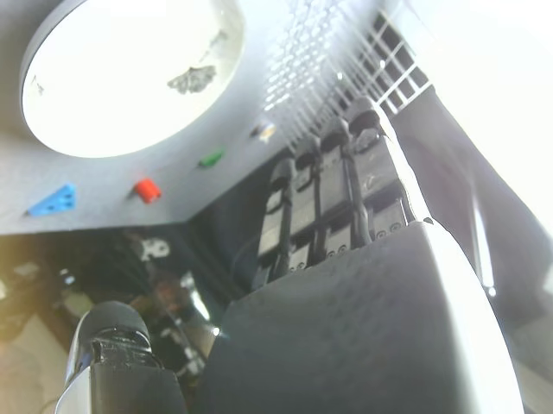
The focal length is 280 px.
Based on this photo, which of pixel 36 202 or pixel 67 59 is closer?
pixel 67 59

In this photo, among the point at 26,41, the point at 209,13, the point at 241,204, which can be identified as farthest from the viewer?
the point at 241,204

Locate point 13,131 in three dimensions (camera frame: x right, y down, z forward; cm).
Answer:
(-21.6, -6.8, 21.2)

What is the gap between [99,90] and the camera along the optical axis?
0.24 metres

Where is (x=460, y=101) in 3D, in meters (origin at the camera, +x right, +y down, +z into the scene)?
(0.267, -0.191, 0.457)

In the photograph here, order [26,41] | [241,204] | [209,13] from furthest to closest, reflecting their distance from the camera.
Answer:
[241,204]
[209,13]
[26,41]

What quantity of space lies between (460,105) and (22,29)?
531 mm

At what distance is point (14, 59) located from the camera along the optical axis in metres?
0.17

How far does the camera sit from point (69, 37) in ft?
0.59

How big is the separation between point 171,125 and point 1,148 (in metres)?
0.14

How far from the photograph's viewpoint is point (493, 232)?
24.25 inches

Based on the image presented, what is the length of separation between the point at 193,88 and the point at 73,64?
122mm

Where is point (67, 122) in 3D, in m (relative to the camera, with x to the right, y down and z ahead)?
(-0.179, -0.077, 0.221)

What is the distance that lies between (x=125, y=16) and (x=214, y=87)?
11.7cm

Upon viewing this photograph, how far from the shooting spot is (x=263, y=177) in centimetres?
95.4

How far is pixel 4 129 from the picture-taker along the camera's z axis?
0.20 metres

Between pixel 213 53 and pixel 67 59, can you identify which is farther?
pixel 213 53

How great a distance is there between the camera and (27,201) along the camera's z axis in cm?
29.3

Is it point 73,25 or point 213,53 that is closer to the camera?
point 73,25

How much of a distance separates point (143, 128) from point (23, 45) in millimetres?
131

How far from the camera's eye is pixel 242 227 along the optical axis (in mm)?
998

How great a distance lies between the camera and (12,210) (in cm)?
28.9

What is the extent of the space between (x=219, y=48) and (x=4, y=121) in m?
0.18
